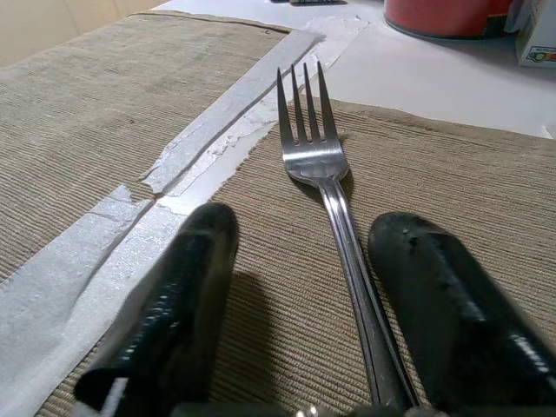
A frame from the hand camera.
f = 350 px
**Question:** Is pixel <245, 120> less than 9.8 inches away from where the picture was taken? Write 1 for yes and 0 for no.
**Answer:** 1

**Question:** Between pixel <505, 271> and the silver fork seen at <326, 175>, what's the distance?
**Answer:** Approximately 2.6 inches.

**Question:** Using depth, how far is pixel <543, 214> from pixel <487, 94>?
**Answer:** Roughly 3.4 inches in a straight line.

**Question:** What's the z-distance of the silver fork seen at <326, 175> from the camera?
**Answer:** Approximately 5.3 inches.

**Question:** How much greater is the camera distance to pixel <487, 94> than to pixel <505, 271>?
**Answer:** By about 3.0 inches.

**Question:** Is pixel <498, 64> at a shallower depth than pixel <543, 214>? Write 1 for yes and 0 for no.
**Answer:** 0

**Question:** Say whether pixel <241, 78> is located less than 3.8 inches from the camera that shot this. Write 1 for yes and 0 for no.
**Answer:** 0

